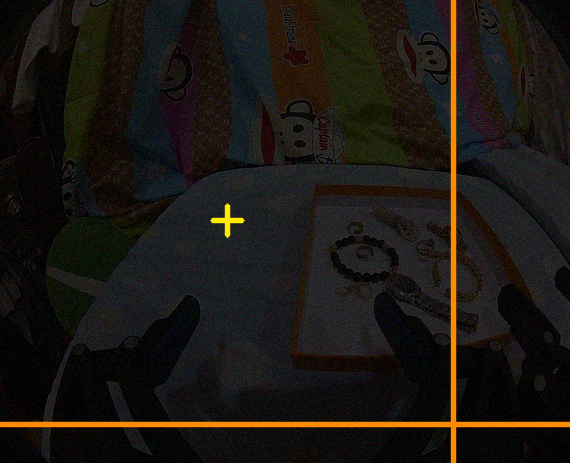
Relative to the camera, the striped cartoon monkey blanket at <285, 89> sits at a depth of 42.2 centimetres.
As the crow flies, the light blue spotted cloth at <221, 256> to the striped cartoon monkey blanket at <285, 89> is 40.6 centimetres.
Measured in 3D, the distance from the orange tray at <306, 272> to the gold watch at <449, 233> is 16.7 centimetres.
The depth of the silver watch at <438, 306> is 13.5 centimetres.
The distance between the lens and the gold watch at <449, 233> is 19.1 centimetres.
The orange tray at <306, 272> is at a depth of 16.5 centimetres.
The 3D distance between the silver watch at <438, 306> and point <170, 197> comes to 56.1 centimetres.
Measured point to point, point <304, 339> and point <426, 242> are 16.1 centimetres apart.
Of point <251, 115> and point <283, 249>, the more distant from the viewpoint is point <251, 115>.
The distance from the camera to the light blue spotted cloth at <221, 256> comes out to 22.1 centimetres.
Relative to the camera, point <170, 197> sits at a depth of 49.3 centimetres.
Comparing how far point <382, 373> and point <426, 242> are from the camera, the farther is point <426, 242>.
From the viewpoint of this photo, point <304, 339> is 14.3 centimetres away.
